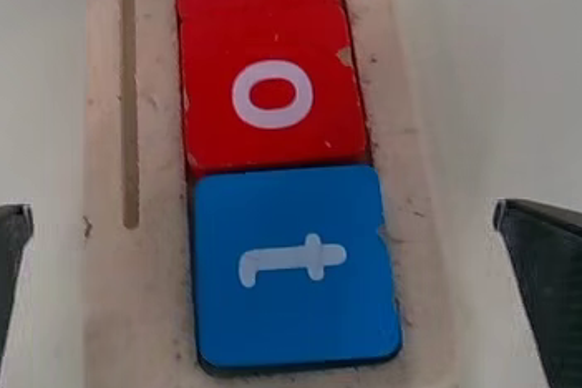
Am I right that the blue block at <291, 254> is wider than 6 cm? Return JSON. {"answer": false}
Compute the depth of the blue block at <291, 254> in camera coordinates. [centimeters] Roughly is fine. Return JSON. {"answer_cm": 10}
